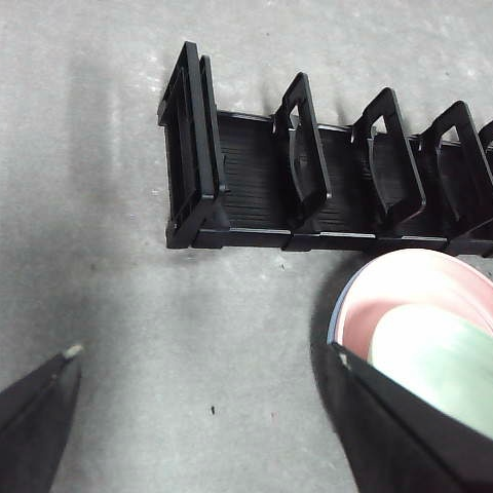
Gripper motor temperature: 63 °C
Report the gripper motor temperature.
The gripper motor temperature is 63 °C.

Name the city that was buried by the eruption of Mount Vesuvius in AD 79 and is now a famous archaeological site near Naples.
The city was Pompeii.

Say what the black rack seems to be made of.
Black plastic

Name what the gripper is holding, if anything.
Nothing

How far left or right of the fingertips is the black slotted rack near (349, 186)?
125 millimetres to the right

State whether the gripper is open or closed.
Open

